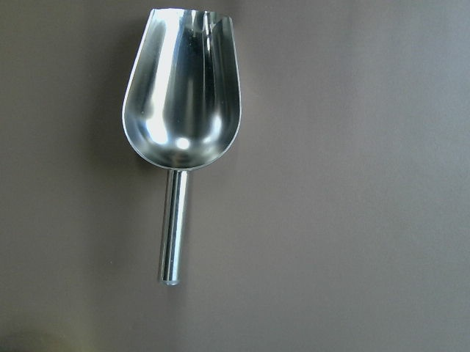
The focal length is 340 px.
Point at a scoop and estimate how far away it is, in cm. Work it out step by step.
Location: (182, 103)
Opposite edges: (132, 147), (229, 147)
Apparent size = 229 - 132 = 97 px
Physical size ≈ 8.0 cm
Distance from the camera = focal length × physical size / apparent size = 340 × 8.0 / 97 = 28.0 cm
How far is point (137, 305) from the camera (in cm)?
33.6
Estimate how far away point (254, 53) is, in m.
0.313
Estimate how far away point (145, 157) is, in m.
0.280
